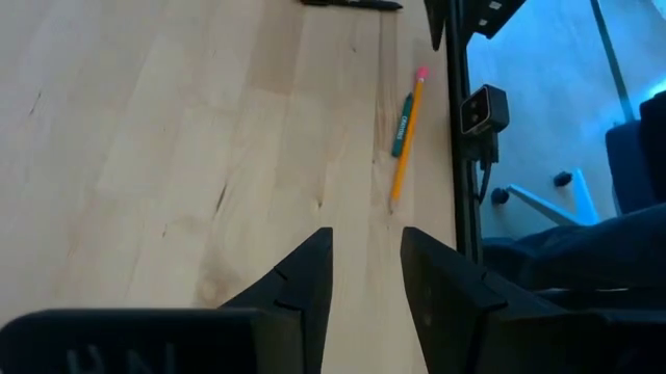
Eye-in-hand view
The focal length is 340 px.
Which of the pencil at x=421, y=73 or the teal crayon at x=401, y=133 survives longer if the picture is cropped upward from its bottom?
the pencil
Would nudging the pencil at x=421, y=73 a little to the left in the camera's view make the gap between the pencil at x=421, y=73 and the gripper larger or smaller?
smaller
